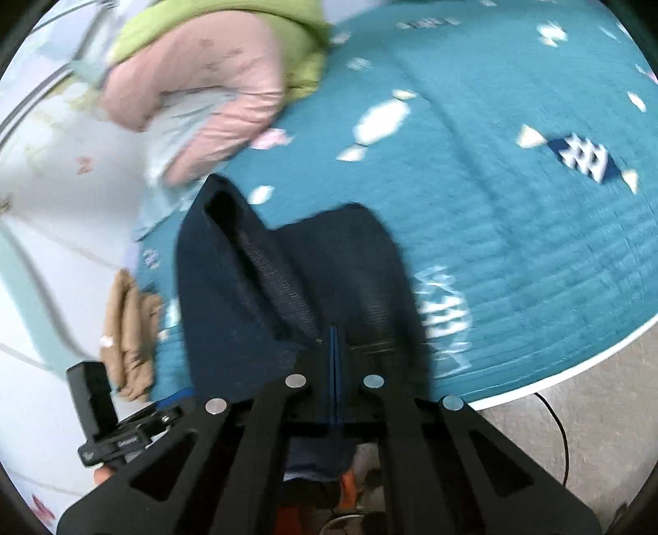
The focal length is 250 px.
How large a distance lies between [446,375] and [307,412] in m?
0.163

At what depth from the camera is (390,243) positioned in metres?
0.239

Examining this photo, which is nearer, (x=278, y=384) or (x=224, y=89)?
(x=278, y=384)

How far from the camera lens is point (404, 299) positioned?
215mm

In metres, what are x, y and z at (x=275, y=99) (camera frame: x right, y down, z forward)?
(-0.113, -0.355, 0.440)

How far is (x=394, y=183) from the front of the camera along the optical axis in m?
0.283

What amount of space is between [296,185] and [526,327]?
35.8 centimetres

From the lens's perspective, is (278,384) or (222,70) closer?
(278,384)

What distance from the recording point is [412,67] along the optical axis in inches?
13.38

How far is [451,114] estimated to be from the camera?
26.6 cm

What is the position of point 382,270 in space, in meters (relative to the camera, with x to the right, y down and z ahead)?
(0.049, 0.002, 0.230)

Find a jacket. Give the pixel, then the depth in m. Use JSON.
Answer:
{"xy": [128, 325], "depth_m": 0.413}

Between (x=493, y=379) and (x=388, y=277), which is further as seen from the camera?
(x=388, y=277)

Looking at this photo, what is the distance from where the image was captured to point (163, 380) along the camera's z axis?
1.401ft

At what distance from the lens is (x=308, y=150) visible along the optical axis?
0.400 metres

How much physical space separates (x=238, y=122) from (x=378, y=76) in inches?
12.51

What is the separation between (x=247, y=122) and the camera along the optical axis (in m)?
0.478

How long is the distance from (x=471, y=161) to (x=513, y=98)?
0.150 metres
